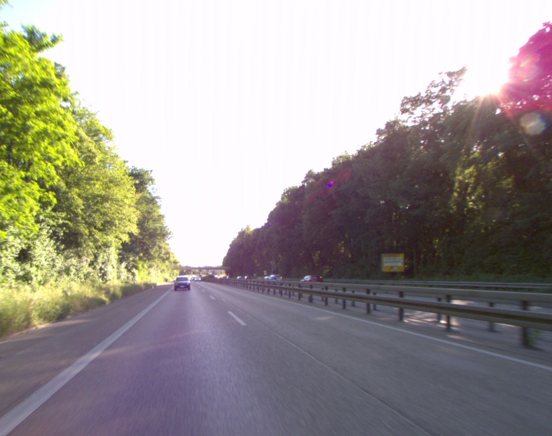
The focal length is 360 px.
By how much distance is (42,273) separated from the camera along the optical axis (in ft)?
57.1

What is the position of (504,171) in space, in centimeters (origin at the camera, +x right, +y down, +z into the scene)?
(1568, -292, 3148)

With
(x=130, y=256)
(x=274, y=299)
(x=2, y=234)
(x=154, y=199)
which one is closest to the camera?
(x=2, y=234)

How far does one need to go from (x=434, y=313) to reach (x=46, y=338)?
10414mm

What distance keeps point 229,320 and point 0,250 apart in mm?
10415

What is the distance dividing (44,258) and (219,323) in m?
13.7

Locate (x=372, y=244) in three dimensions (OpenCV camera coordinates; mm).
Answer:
(10722, 3433, 46505)

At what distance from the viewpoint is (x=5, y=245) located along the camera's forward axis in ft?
41.6

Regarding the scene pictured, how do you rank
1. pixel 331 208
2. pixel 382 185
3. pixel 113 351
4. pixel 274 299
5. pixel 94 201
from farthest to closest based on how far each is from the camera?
pixel 331 208 → pixel 382 185 → pixel 94 201 → pixel 274 299 → pixel 113 351

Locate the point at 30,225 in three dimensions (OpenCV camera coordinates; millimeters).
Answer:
(-11515, 143, 14784)

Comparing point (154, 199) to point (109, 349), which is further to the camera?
point (154, 199)

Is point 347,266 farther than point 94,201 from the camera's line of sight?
Yes

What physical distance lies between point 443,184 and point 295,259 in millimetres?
40374

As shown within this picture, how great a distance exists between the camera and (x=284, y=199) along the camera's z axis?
78.9 meters

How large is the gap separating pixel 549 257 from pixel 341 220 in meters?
22.8

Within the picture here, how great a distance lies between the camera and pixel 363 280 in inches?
2151

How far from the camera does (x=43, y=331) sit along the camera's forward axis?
969cm

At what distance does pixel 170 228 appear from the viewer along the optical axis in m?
49.4

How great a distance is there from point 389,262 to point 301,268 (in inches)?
1382

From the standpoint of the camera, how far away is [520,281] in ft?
91.4

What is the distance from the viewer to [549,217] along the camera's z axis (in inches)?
1082

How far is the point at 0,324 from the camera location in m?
8.02

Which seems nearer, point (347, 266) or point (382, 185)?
point (382, 185)
